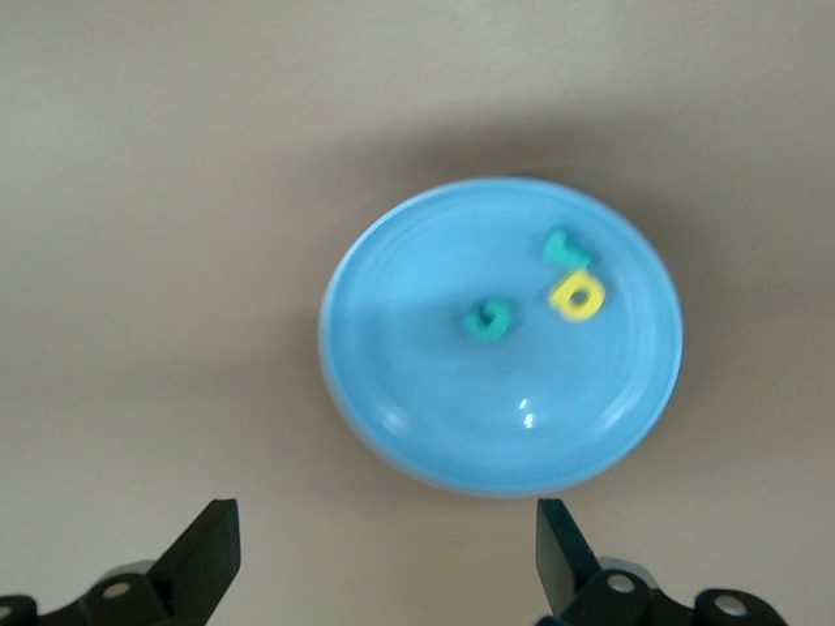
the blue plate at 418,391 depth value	317mm
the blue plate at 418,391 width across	194mm
